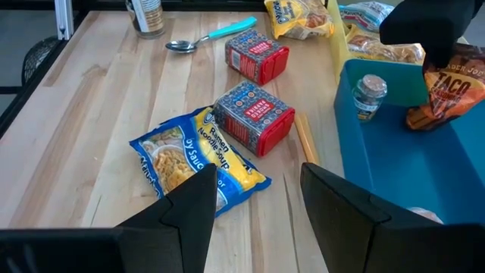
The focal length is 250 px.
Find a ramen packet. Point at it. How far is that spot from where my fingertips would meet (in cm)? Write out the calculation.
Where the fingertips would meet: pixel (265, 177), depth ~ 10.9 cm
Ramen packet: pixel (186, 144), depth ~ 28.5 cm
Ahead = object depth - fingertip depth = 28.5 - 10.9 = 17.6 cm
Right of the fingertips ~ -7.4 cm
Down from the fingertips ~ -0.8 cm
Straight-line distance = sqrt(ahead**2 + right**2 + down**2) = sqrt(17.6**2 + (-7.4)**2 + (-0.8)**2) = 19.1 cm
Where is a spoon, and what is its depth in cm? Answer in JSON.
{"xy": [183, 46], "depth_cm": 43.2}
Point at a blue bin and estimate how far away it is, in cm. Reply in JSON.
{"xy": [420, 167], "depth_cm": 31.0}
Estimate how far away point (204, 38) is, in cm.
45.9
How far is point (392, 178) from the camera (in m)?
0.300
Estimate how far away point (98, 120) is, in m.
0.342
